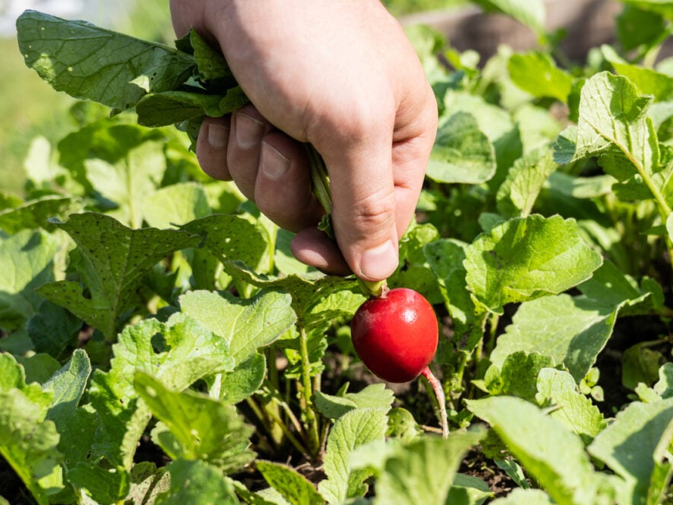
Query: I want to know how far the hairy stem at (308, 394) is from the camera.
Result: roughly 41.7 centimeters
Query: In three-dimensional space, how far apart are the hairy stem at (308, 394) and the red radish at (398, 340)?
Result: roughly 4.8 centimeters
Query: Tell me how far into the scene the red radish at (398, 340) sits, measured from the camera.
Result: roughly 38.9 centimeters
Query: distance camera point (332, 75)
Result: roughly 36.2 centimeters
Query: Measure point (332, 75) to point (375, 321), straight line.
Result: roughly 8.7 centimeters
Query: Checking: how far is point (625, 219) from my camera right now?
Result: roughly 56.4 centimeters
Query: Estimate depth: point (375, 321).
Result: roughly 39.4 centimeters
Query: So is point (247, 135) further from the camera than 80 centimeters, would you say?
Result: no
